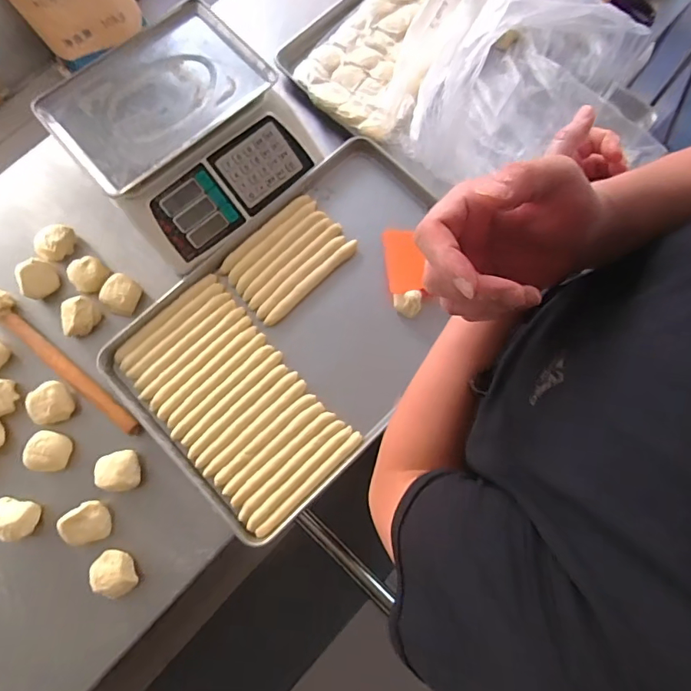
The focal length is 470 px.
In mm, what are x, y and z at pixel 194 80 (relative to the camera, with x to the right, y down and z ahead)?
(-257, -451, 808)

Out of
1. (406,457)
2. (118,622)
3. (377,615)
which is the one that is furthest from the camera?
(377,615)

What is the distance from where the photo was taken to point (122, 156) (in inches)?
29.50

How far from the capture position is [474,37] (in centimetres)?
65.9

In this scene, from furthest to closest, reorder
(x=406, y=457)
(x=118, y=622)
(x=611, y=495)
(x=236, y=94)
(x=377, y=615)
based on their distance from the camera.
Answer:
1. (x=377, y=615)
2. (x=236, y=94)
3. (x=118, y=622)
4. (x=406, y=457)
5. (x=611, y=495)

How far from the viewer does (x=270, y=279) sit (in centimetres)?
82.1

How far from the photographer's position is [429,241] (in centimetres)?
28.5

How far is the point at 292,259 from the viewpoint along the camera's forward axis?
2.659 feet

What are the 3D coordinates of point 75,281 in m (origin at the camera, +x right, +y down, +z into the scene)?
(-0.459, -0.109, 0.808)

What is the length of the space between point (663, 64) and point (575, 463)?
198.0 cm

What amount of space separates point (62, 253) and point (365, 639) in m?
1.344

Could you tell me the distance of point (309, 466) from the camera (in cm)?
72.6

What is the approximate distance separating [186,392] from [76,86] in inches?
21.10

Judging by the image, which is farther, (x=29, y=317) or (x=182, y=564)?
(x=29, y=317)

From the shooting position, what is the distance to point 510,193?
0.261m

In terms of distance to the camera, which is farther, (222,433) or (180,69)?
(180,69)

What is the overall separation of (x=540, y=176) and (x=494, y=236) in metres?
0.048

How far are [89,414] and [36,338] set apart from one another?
153 mm

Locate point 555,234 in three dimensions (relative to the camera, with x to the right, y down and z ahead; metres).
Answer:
(0.138, -0.073, 0.312)

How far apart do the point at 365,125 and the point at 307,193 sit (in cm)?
16.0

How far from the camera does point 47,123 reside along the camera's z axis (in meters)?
0.774

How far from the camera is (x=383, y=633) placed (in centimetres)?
141.9

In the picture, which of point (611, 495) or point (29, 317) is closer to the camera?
point (611, 495)
